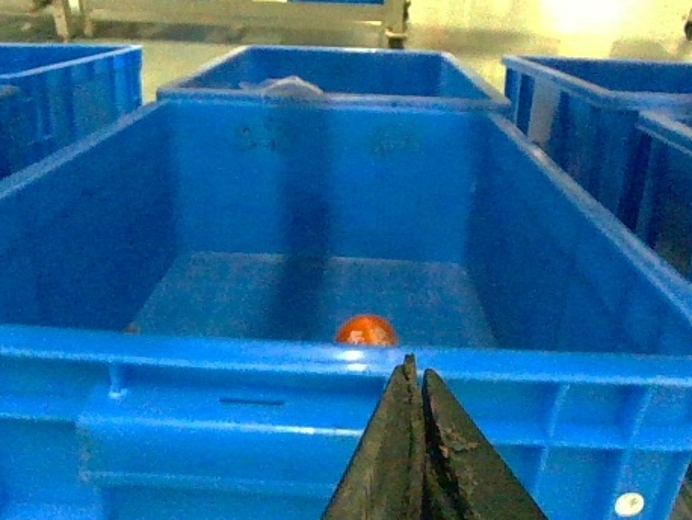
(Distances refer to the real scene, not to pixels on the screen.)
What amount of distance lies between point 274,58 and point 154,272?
21.36 inches

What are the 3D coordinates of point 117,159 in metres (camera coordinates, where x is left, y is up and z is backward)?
(0.169, 0.074, -0.445)

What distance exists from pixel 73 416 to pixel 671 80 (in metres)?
1.051

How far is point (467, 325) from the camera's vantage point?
0.515 m

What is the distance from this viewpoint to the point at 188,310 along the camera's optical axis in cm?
52.0

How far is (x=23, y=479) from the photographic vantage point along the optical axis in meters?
0.211

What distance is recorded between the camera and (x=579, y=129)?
0.670 meters

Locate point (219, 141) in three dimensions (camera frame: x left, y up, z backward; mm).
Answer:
(119, 112, -570)

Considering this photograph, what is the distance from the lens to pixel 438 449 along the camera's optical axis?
8.1 cm

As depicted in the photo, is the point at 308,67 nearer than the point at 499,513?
No

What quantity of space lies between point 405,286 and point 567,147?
28.8cm

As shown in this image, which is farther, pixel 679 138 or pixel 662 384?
pixel 679 138

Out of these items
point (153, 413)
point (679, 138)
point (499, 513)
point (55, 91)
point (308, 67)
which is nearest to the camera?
point (499, 513)

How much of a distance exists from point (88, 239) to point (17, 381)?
22.6cm

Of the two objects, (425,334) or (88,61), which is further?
(88,61)

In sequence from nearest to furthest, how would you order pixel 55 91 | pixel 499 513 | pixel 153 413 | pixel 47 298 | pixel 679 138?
1. pixel 499 513
2. pixel 153 413
3. pixel 47 298
4. pixel 679 138
5. pixel 55 91

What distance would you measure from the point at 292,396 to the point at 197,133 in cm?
42.9

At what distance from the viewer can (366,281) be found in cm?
57.8

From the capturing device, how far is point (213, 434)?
183mm

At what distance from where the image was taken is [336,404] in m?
0.190

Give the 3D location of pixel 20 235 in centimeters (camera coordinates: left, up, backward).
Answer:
(17.2, 1.3, -31.8)

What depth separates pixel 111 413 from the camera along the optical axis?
0.182 metres

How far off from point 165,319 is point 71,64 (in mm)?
452
